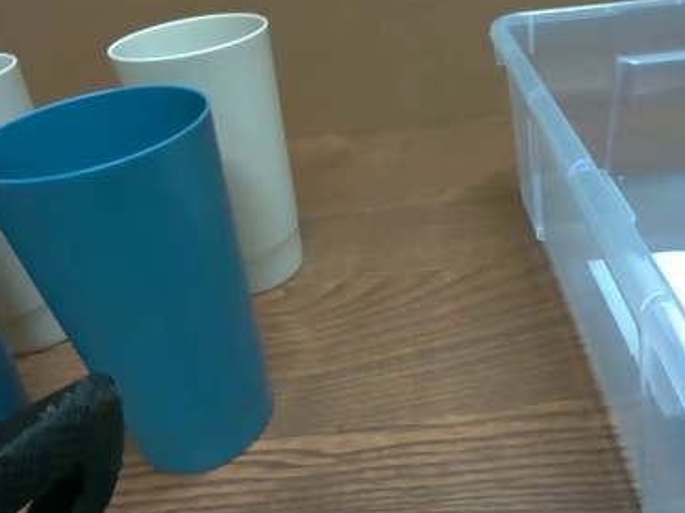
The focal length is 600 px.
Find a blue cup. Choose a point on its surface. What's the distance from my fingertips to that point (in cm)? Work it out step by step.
Where the fingertips would meet: pixel (417, 405), depth: about 9.5 cm
Blue cup: pixel (93, 173), depth: about 19.9 cm
Ahead = object depth - fingertip depth = 19.9 - 9.5 = 10.4 cm
Right of the fingertips: about -10.9 cm
Down from the fingertips: about -4.0 cm
Straight-line distance = sqrt(ahead^2 + right^2 + down^2) = sqrt(10.4^2 + (-10.9)^2 + (-4.0)^2) = 15.6 cm
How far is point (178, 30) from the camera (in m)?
0.38
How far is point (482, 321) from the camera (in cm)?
35.5
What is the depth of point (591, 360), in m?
0.31
